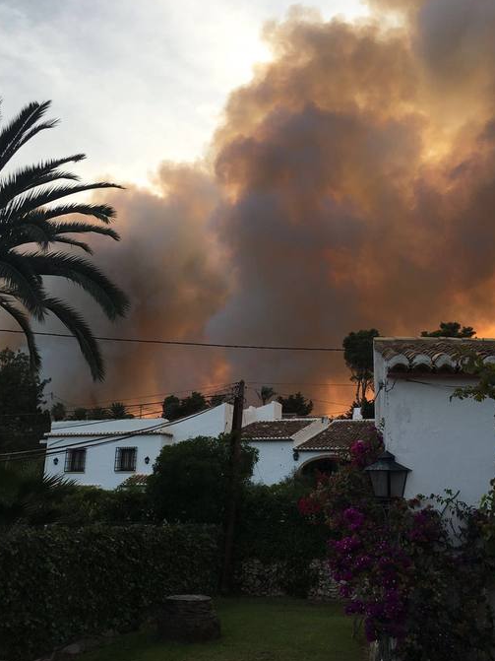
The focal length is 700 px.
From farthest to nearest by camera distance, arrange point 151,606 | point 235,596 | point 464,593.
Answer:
point 235,596
point 151,606
point 464,593

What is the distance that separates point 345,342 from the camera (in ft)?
157

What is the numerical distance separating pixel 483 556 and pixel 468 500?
1.86 feet

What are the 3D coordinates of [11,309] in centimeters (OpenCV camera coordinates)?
(-530, -46, 1595)

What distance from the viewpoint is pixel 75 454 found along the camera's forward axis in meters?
38.5

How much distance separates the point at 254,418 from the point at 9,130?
27.3 meters

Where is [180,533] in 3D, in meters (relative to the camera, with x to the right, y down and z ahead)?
(-1.57, 4.78, 16.63)

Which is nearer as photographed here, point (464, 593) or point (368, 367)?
point (464, 593)

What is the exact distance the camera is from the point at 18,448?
45.8 metres

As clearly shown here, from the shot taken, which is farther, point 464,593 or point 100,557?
point 100,557

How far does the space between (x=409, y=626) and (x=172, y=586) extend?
10.4m

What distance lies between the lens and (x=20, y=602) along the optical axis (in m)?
10.1

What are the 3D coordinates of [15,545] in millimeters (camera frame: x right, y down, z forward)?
(-3285, 3041, 10092)

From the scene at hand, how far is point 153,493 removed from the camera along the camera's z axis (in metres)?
20.9

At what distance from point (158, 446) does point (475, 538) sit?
30572 mm

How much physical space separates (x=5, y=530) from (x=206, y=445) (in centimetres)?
1111

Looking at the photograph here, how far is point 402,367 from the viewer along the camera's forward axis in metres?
7.27

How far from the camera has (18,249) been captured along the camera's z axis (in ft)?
48.2

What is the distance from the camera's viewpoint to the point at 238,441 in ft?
68.4

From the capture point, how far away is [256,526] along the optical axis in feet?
68.4

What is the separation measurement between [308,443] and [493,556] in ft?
85.1

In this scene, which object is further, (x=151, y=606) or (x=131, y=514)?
(x=131, y=514)

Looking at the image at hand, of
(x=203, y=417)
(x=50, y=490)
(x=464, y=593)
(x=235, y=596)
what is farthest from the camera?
(x=203, y=417)
